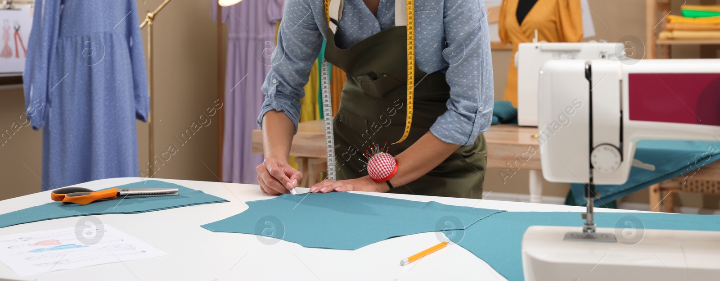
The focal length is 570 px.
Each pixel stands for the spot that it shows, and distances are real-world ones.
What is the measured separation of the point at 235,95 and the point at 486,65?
252 centimetres

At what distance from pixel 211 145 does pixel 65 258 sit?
341 centimetres

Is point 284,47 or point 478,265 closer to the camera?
point 478,265

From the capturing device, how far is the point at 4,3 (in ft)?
8.15

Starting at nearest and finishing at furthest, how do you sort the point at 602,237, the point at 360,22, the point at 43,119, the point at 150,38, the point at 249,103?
the point at 602,237 < the point at 360,22 < the point at 43,119 < the point at 150,38 < the point at 249,103

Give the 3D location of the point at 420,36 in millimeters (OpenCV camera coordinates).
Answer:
(155, -267, 1459)

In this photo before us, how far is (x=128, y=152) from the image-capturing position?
248 cm

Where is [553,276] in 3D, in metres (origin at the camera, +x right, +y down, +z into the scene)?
(0.25, 0.18, 0.73)

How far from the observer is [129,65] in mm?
2480

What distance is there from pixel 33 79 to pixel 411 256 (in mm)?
2013

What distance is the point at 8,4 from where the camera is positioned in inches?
98.3

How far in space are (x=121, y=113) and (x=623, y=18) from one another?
3.41 meters

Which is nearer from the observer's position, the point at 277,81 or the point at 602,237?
the point at 602,237

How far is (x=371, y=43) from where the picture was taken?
1514mm

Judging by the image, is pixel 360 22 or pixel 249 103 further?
pixel 249 103

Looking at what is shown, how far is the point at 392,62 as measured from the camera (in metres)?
1.51

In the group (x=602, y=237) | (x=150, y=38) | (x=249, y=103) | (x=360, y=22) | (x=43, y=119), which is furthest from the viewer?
(x=249, y=103)

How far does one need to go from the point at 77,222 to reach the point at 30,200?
1.00 ft

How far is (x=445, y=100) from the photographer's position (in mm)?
1581

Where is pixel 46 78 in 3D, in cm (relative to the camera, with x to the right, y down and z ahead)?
(-127, -25, 229)

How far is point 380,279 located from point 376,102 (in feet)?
2.93

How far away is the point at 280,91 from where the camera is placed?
1.68 m

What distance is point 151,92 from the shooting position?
300cm
